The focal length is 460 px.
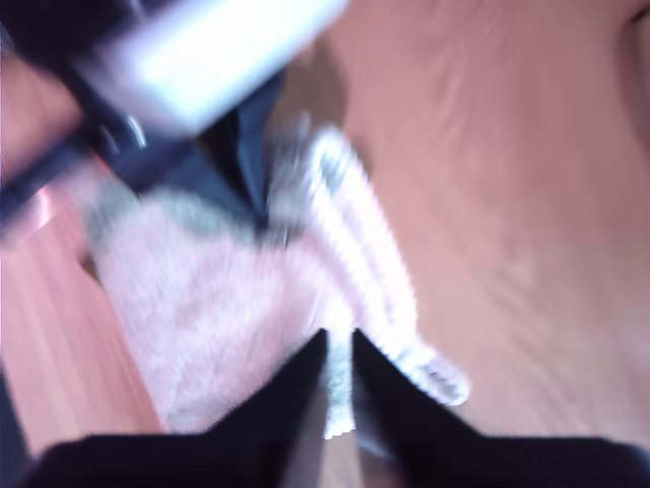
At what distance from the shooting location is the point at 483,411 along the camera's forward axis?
274mm

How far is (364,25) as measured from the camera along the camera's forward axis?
0.28 meters

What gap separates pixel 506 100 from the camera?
0.30 m

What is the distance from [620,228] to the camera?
308 mm

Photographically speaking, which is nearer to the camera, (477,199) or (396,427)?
(396,427)

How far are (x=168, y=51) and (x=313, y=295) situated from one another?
0.539ft

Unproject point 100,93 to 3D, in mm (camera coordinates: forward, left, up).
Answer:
(152, 76, 51)

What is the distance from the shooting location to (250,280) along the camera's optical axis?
0.23m

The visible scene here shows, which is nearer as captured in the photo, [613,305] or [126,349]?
[126,349]

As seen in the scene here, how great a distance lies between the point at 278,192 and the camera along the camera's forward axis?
249mm

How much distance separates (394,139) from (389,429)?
0.736 feet

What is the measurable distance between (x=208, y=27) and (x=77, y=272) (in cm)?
18.6

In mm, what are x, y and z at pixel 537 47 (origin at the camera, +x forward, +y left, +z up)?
(308, -137, 133)

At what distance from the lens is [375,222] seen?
0.26 m

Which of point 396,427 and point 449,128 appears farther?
point 449,128

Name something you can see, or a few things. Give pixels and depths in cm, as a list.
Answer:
- tea towel [235,306]: 22.8 cm

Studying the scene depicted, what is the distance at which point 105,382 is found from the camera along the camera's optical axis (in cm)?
23.3

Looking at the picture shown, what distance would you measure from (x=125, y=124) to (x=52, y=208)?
106 millimetres
